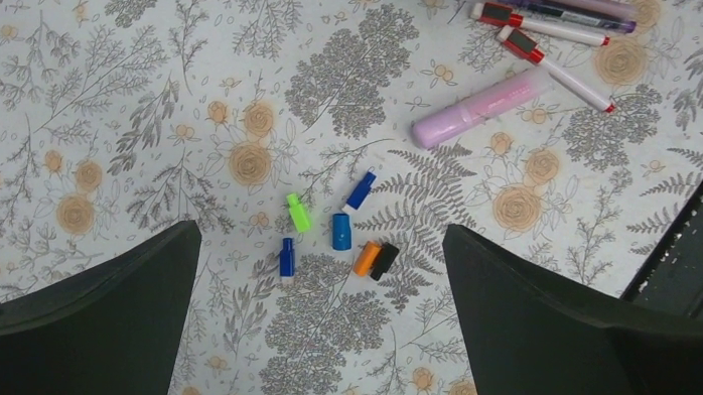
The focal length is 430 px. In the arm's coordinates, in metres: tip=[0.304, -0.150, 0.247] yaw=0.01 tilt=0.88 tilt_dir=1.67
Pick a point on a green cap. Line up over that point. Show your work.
Green cap: at (299, 214)
Spot straight below the gripper: (354, 197)
Offset right in the picture ≈ -0.048 m
Offset up in the picture ≈ -0.015 m
Picture right, in the arm's axes = (cos(yaw), sin(yaw)) = (cos(0.01), sin(0.01)) = (1.000, 0.010)
Picture up, in the arm's axes = (-sin(yaw), cos(yaw)) = (-0.010, 1.000)
Move = offset right × picture right + offset up × picture up = -0.048 × (1.000, 0.010) + (-0.015) × (-0.010, 1.000) = (-0.048, -0.015) m
Goal = tip + move = (0.304, -0.150) + (-0.048, -0.015) = (0.256, -0.165) m
Length of the move = √((-0.048)² + (-0.015)²) = 0.050 m
Lined up before moving (within 0.02 m)? 0.050 ≥ 0.02, so no
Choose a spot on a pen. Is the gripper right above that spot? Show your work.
Pen: at (513, 37)
Spot straight below the gripper: (354, 197)
Offset right in the picture ≈ 0.129 m
Offset up in the picture ≈ 0.132 m
Picture right, in the arm's axes = (cos(yaw), sin(yaw)) = (cos(0.01), sin(0.01)) = (1.000, 0.010)
Picture up, in the arm's axes = (-sin(yaw), cos(yaw)) = (-0.010, 1.000)
Move = offset right × picture right + offset up × picture up = 0.129 × (1.000, 0.010) + 0.132 × (-0.010, 1.000) = (0.128, 0.133) m
Goal = tip + move = (0.304, -0.150) + (0.128, 0.133) = (0.432, -0.017) m
Length of the move = √(0.128² + 0.133²) = 0.185 m
Lined up (within 0.02 m)? 0.185 ≥ 0.02, so no
